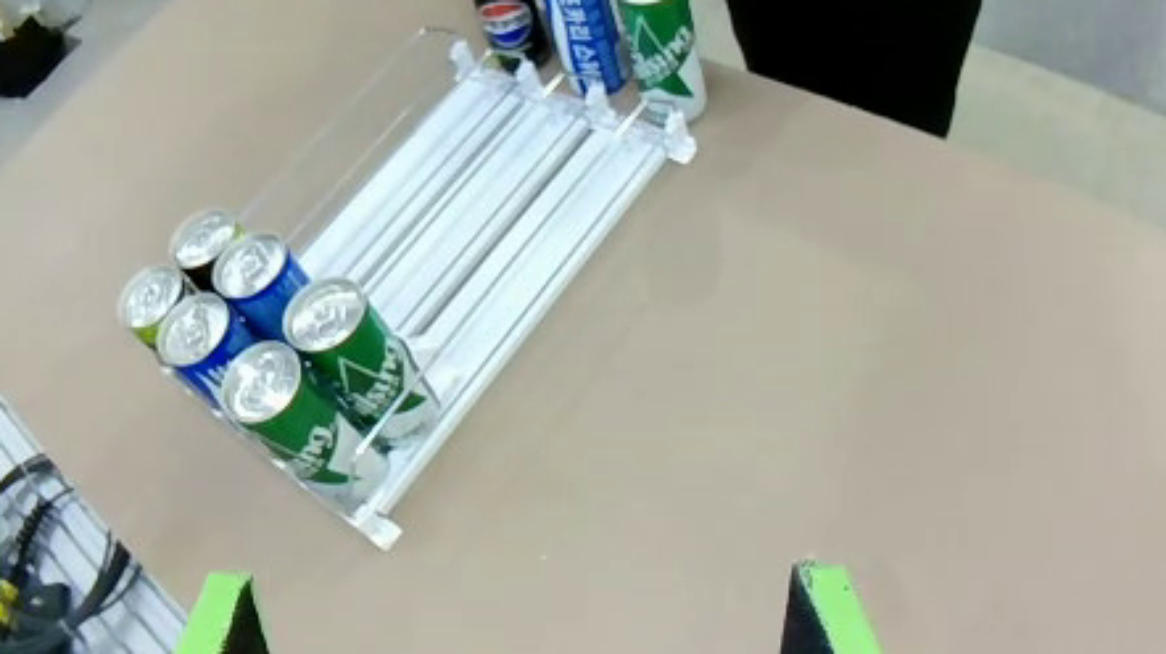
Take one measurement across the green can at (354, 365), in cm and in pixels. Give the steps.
Physical span ≈ 5.1 cm
Edge pixels: (328, 387), (394, 335)
Span in the image = √((394 - 328)² + (387 - 335)²) = 84 px
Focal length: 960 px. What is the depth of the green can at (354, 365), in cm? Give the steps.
Depth = focal length · physical span / span in the image = 960 · 5.1 / 84 = 58.3 cm
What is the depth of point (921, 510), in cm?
53.2
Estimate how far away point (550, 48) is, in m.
0.828
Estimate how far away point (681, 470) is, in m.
0.588
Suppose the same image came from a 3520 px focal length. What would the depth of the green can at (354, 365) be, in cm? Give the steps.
Depth = focal length · physical span / span in the image = 3520 · 5.1 / 84 = 213.7 cm
